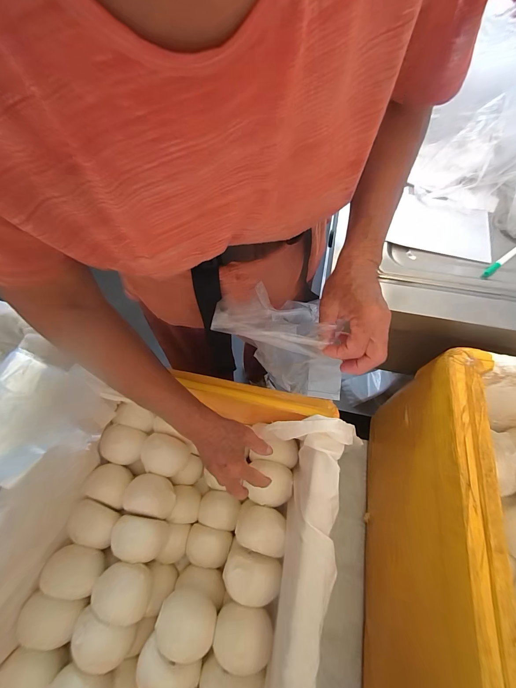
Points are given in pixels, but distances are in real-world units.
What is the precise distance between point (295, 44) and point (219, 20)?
0.140ft

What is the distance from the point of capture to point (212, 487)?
21.63 inches

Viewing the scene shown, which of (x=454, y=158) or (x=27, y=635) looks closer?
(x=27, y=635)

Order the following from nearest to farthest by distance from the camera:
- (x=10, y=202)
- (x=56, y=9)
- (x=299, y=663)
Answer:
(x=56, y=9) → (x=10, y=202) → (x=299, y=663)

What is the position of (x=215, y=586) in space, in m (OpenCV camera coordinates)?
(-0.074, 0.414, 0.484)

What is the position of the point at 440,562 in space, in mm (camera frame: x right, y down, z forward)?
(204, 244, 317)

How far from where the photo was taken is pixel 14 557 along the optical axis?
393 millimetres

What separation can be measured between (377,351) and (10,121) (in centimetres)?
32.2

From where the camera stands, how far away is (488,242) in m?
0.48

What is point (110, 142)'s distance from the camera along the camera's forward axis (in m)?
0.16

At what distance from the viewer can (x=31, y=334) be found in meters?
0.45

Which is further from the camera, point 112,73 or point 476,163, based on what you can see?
point 476,163

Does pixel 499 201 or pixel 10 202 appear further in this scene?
pixel 499 201

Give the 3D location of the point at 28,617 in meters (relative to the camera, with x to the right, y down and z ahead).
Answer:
(-0.343, 0.409, 0.422)

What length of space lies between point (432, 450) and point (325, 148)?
0.38 m

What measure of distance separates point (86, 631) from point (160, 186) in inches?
22.89

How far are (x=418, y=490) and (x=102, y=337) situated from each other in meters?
0.45

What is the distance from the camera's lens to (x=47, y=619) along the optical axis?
433 mm

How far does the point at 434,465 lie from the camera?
14.44 inches

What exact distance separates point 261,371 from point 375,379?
401 mm

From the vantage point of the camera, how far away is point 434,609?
0.31 metres

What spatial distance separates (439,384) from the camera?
0.39 meters

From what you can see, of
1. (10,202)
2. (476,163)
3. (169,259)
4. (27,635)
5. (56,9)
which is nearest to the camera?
(56,9)
